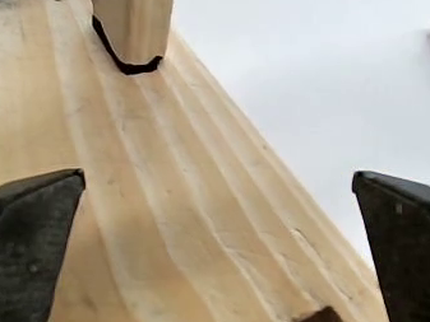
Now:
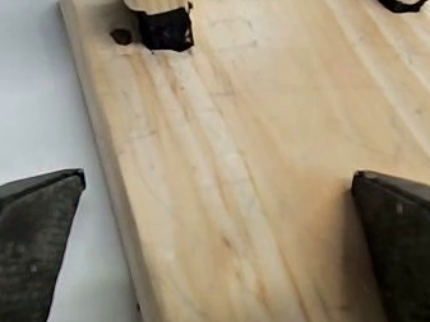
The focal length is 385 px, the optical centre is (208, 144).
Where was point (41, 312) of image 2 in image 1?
on the gripper
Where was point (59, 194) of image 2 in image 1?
on the gripper
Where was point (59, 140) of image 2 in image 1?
out of view
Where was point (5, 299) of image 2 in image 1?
on the gripper
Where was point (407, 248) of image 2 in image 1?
on the gripper
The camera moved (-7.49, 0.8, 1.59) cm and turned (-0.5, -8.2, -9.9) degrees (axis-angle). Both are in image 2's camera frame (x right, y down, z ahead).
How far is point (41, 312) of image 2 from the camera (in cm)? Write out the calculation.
Same point in image 1: it moves with the camera, so can't triangulate
Estimated depth ≈ 7.8 cm
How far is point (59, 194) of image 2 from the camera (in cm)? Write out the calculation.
Same point in image 1: it moves with the camera, so can't triangulate
Estimated depth ≈ 8.6 cm
